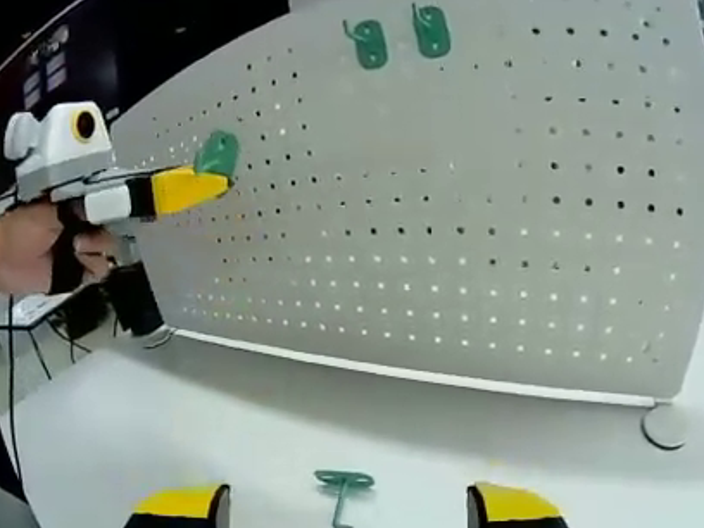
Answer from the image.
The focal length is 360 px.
Query: Checking: how far is pixel (394,356) from my camera right now?
(1) 0.212 m
(2) 0.360 m
Result: 2
Query: Which of pixel (301,242) and pixel (375,201) is at the front, depth-wise?
(1) pixel (301,242)
(2) pixel (375,201)
Result: 2
Query: Could you estimate how far pixel (264,197) is from the camera?
(1) 0.527 m
(2) 0.368 m
Result: 2
Query: How far away does pixel (516,392) sit from the point where this was shot?
(1) 0.303 m
(2) 0.993 m
(3) 0.669 m
(4) 0.450 m
Result: 1
